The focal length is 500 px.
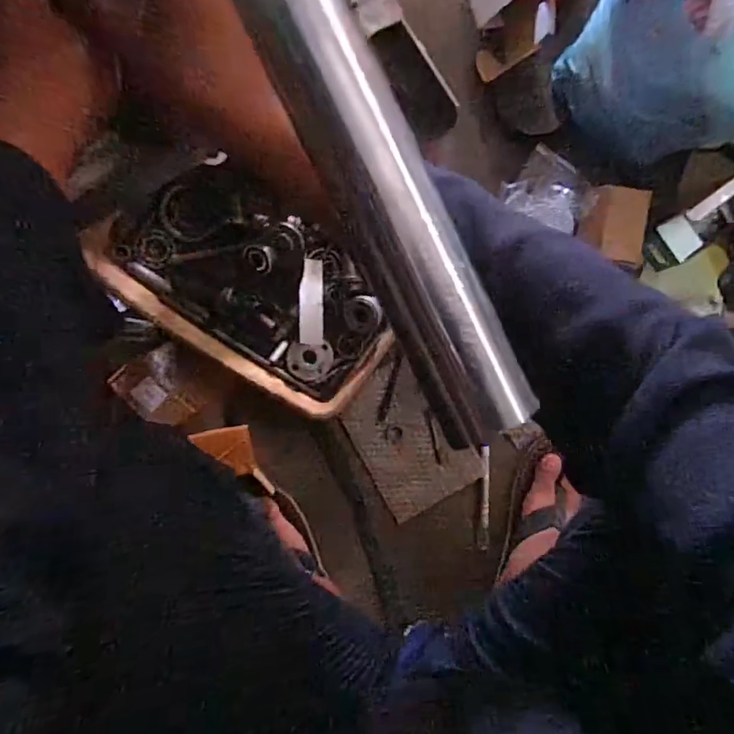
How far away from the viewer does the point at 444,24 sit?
717mm

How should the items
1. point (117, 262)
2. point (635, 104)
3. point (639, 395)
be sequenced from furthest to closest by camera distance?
point (117, 262)
point (635, 104)
point (639, 395)

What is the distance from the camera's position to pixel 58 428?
1.853 feet

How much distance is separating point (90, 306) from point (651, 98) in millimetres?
633

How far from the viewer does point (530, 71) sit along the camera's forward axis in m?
0.623

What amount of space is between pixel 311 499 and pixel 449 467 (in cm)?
18.3

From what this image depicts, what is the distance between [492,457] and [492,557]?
0.126 meters

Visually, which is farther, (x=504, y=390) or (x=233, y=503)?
(x=233, y=503)

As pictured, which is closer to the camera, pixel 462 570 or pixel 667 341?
pixel 667 341

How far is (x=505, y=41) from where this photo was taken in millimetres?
614

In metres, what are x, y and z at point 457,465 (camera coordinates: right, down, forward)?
(0.124, 0.131, 0.657)

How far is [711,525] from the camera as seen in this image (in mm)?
190

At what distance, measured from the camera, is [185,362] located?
618mm

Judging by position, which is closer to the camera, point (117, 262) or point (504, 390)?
point (504, 390)

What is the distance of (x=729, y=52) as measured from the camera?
0.386 m

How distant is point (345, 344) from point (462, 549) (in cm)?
30.3

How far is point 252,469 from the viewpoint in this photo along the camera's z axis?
590mm

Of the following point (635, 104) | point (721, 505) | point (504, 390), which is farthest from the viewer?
point (635, 104)

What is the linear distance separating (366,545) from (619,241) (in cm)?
50.2

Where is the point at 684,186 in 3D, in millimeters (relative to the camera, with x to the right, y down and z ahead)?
(469, -264, 678)

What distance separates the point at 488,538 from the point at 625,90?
21.73 inches

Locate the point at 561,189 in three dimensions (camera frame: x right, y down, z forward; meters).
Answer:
(0.256, -0.230, 0.620)

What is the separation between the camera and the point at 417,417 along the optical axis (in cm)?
65.8
